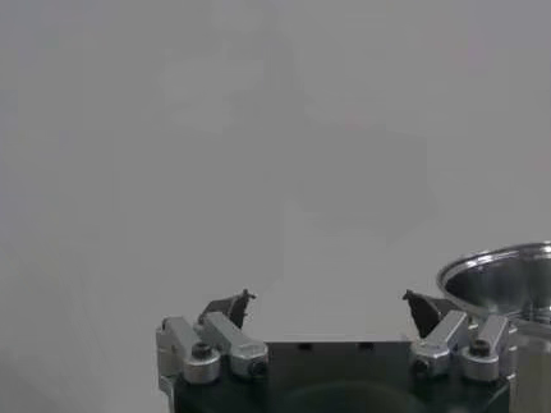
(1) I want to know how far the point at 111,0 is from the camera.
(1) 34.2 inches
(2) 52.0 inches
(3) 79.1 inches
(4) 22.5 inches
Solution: 4
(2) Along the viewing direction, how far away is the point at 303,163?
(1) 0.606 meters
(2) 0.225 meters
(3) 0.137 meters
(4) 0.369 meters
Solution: 1
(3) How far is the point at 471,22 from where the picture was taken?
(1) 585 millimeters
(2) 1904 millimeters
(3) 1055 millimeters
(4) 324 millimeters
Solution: 1
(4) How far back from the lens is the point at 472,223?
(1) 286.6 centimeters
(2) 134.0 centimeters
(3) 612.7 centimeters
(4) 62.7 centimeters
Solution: 4
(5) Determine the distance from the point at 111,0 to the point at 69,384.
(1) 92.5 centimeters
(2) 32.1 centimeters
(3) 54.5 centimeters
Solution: 3
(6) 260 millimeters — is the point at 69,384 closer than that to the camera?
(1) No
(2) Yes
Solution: 1
